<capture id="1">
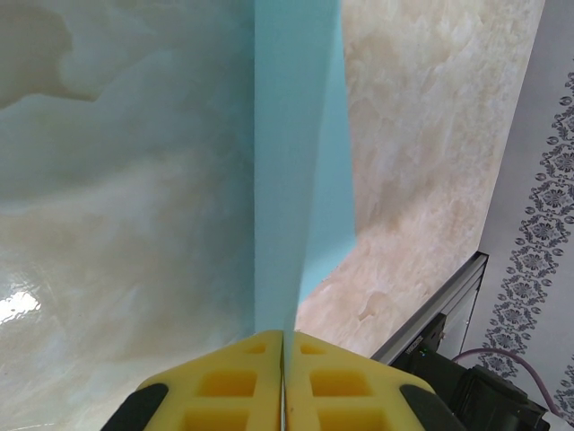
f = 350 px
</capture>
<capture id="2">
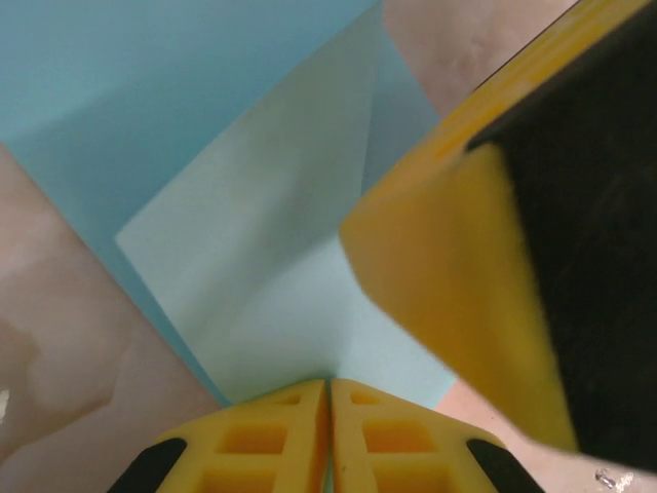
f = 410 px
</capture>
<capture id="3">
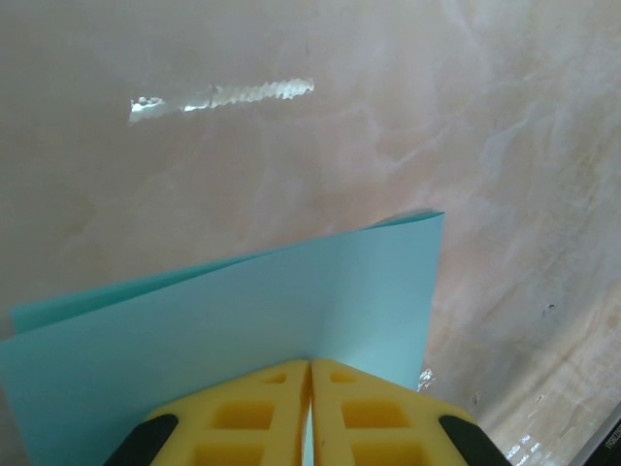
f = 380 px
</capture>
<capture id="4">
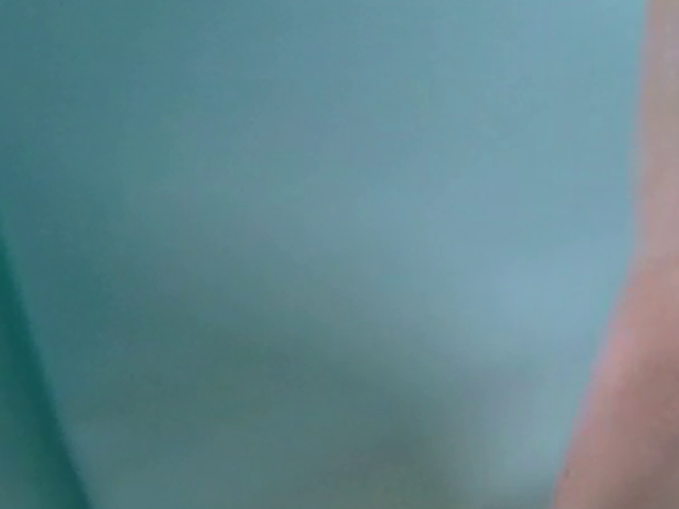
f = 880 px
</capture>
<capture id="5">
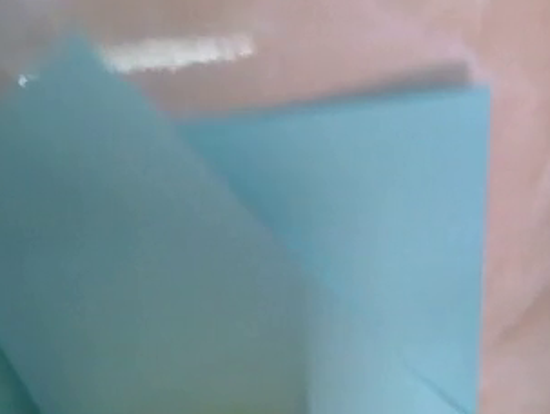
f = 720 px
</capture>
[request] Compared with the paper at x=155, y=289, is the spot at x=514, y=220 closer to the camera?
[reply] no
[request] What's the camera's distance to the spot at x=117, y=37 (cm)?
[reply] 7.0 centimetres
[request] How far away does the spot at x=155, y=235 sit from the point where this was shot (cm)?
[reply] 7.5 centimetres
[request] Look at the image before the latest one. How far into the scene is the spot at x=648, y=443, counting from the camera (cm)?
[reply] 11.2 centimetres
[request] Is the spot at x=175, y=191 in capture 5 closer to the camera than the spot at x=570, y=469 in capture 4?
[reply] yes
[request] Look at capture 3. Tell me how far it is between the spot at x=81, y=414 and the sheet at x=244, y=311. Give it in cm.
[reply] 3.2 centimetres
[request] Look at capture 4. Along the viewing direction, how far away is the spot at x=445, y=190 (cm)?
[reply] 7.9 centimetres
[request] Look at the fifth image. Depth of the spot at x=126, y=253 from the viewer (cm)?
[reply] 7.4 centimetres
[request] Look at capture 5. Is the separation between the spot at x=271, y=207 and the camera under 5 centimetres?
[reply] no
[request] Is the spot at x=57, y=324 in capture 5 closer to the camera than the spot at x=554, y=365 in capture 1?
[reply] yes
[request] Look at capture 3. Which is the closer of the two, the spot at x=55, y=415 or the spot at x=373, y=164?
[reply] the spot at x=55, y=415
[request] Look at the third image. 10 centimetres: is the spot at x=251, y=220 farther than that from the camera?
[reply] no
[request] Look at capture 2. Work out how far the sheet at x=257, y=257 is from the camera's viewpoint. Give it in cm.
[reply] 9.3 centimetres
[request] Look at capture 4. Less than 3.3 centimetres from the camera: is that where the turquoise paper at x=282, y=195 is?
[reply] no
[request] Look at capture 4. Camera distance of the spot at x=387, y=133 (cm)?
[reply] 7.3 centimetres
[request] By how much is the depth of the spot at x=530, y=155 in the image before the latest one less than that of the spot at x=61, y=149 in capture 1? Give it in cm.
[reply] 2.5 centimetres
